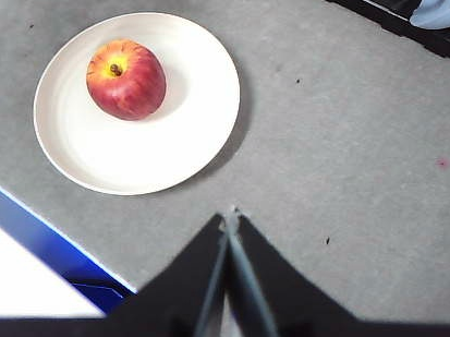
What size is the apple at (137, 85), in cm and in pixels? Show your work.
True size ≈ 7.2 cm
Edges: (91, 62), (163, 98)
Size in the image = √((163 - 91)² + (98 - 62)²) = 80 px
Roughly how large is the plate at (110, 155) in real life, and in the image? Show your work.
True size ≈ 19.9 cm
Edges: (34, 104), (239, 104)
Size in the image = 239 - 34 = 205 px
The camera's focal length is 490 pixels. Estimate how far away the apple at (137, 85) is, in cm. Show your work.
Distance from the camera = focal length × true size / size in the image = 490 × 7.2 / 80 = 44.1 cm
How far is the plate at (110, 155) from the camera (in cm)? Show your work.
Distance from the camera = focal length × true size / size in the image = 490 × 19.9 / 205 = 47.6 cm
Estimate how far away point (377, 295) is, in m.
0.416
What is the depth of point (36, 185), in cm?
46.4
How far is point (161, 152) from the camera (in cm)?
46.6
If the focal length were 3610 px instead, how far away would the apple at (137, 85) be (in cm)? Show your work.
Distance from the camera = focal length × true size / size in the image = 3610 × 7.2 / 80 = 324.9 cm
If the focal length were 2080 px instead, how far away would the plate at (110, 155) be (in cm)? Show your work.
Distance from the camera = focal length × true size / size in the image = 2080 × 19.9 / 205 = 201.9 cm
